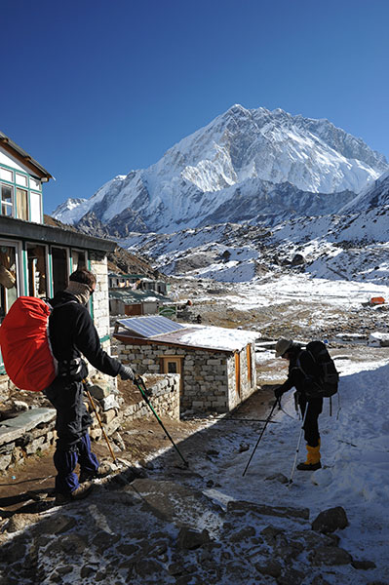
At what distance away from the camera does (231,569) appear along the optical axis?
306 cm

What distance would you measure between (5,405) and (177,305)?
41.0 meters

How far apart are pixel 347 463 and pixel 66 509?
12.6ft

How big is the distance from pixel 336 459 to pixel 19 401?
17.8 ft

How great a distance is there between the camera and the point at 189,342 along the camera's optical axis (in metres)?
14.6

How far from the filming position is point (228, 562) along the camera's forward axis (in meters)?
3.15

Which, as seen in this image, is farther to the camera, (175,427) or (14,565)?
(175,427)

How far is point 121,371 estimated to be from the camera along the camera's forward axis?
14.0 feet

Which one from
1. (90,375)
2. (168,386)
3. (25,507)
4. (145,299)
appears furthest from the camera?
(145,299)

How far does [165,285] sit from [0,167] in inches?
1927

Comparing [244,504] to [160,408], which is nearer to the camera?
[244,504]

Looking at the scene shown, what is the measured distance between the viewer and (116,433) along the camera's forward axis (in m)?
7.34

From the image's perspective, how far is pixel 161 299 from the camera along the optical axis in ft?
146

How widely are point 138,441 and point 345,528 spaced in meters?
4.61

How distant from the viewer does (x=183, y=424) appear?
10.7m

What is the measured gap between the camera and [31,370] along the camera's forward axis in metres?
3.73

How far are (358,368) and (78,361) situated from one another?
18.8 metres

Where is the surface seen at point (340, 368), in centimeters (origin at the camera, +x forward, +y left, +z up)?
(2020, -778, -402)

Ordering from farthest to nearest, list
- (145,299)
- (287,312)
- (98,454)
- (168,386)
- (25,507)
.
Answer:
(287,312), (145,299), (168,386), (98,454), (25,507)

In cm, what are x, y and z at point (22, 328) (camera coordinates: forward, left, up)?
(379, 171, -36)

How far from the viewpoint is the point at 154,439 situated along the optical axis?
25.9ft

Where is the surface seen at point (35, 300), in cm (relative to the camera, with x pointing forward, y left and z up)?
(395, 165, -9)

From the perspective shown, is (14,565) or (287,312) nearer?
(14,565)
